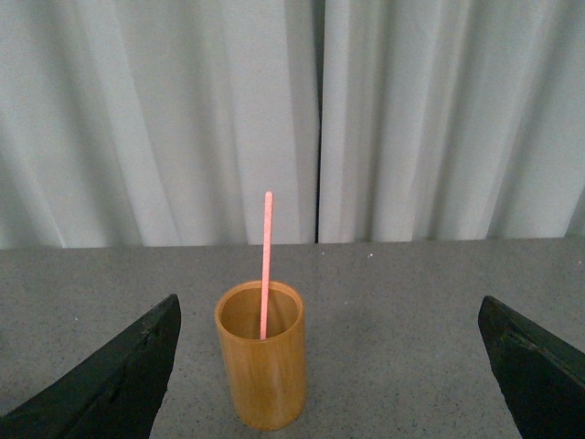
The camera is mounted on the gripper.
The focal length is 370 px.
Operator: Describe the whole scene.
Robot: An orange-brown cup stands on a dark grey speckled surface with a thin pink stick upright in it. Pale grey curtain-like folds hang behind the surface. Two dark gripper fingers reach in from the lower left and right.
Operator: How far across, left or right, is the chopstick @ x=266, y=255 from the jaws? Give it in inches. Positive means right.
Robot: -1.4
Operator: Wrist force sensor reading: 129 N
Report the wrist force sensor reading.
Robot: 129 N
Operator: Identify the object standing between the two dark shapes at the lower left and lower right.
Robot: An orange-brown cup
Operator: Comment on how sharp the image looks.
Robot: Mostly sharp and clear
